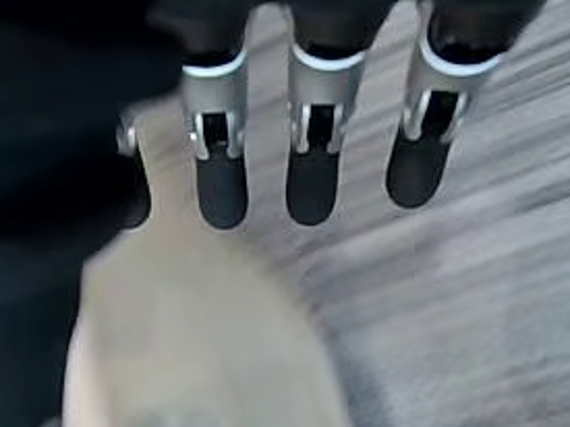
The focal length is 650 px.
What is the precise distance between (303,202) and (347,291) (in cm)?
48.3

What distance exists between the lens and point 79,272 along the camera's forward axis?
0.209ft

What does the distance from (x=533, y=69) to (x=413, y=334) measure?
27.4 centimetres

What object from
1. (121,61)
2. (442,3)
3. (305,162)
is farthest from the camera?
(305,162)

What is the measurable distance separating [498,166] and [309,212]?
0.51 meters

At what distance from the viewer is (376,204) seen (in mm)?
691

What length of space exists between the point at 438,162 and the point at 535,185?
19.91 inches

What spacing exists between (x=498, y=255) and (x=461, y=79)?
20.39 inches

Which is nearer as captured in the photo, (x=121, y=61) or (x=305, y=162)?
(x=121, y=61)

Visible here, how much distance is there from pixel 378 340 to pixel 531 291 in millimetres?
138

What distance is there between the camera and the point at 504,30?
113 mm

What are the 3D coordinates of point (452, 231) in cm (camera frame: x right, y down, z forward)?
(15.5, 2.0, 65.8)

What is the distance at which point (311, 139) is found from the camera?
0.587 ft

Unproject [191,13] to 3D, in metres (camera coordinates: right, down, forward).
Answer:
(-0.010, -0.020, 0.074)

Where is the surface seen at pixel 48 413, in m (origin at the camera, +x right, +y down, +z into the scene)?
(-0.026, 0.021, 0.067)

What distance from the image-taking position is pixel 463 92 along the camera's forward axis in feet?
0.52

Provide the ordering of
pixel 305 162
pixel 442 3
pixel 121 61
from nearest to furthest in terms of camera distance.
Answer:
1. pixel 121 61
2. pixel 442 3
3. pixel 305 162

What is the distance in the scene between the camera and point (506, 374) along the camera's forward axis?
60.3 cm

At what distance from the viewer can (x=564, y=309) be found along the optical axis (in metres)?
0.61

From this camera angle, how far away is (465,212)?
663mm

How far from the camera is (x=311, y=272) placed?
689 millimetres
